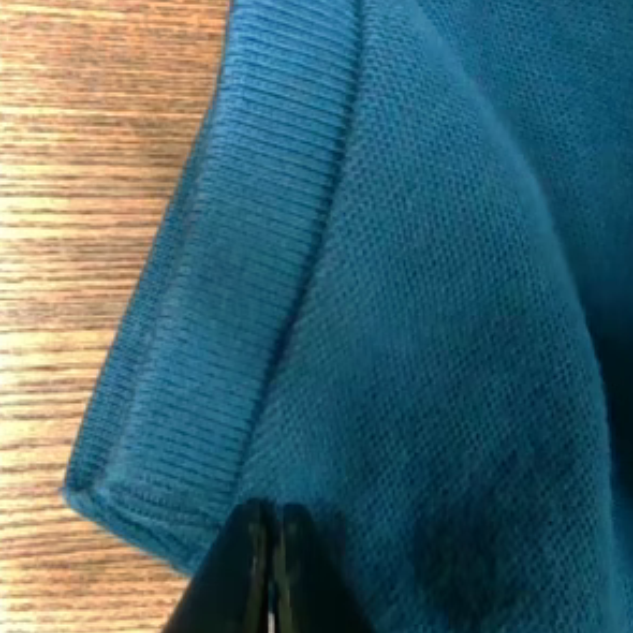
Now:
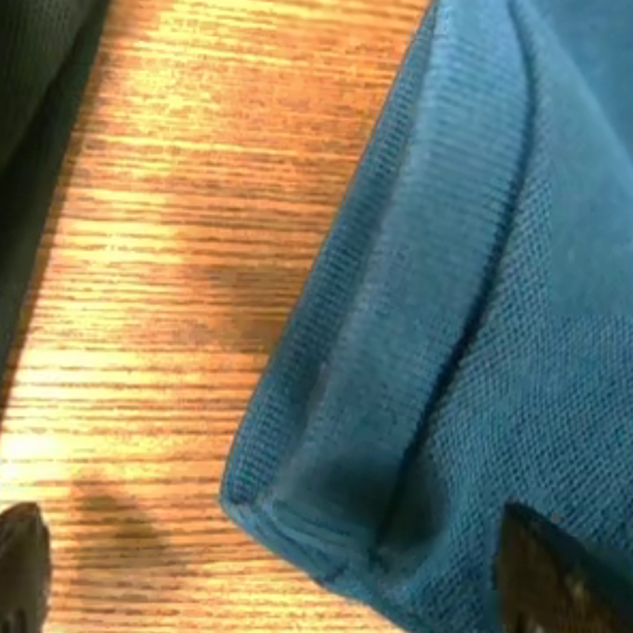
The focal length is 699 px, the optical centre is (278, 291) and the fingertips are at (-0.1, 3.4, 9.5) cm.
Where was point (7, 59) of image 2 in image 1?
out of view
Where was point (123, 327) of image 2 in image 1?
out of view
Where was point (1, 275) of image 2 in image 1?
out of view
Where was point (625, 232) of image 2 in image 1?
[476, 174]
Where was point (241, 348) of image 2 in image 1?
[86, 325]
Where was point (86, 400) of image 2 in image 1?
out of view
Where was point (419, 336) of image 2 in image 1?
[247, 299]
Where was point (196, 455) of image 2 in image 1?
[43, 441]
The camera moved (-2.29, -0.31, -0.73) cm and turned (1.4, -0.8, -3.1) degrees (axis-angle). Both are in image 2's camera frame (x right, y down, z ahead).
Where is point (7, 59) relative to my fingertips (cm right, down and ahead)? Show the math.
In image 1: out of view, so can't triangulate
Depth by eye ≈ 9.2 cm
Right of the camera = (x - centre x) × depth / focal length = (7 - 278) × 9.2 / 699 = -3.6 cm
Down from the camera = (y - centre y) × depth / focal length = (59 - 291) × 9.2 / 699 = -3.1 cm
Offset = (right, down, depth) - fingertips = (-3.6, -3.1, 9.2) - (-0.1, 3.4, 9.5) = (-3.5, -6.5, -0.3) cm
Between the fingers? no
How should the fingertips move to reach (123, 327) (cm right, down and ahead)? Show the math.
In image 1: out of view, so can't triangulate
Depth by eye ≈ 11.3 cm
Right of the camera = (x - centre x) × depth / focal length = (123 - 278) × 11.3 / 699 = -2.5 cm
Down from the camera = (y - centre y) × depth / focal length = (327 - 291) × 11.3 / 699 = 0.6 cm
Offset = (right, down, depth) - fingertips = (-2.5, 0.6, 11.3) - (-0.1, 3.4, 9.5) = (-2.4, -2.8, 1.8) cm
Between the fingers? no
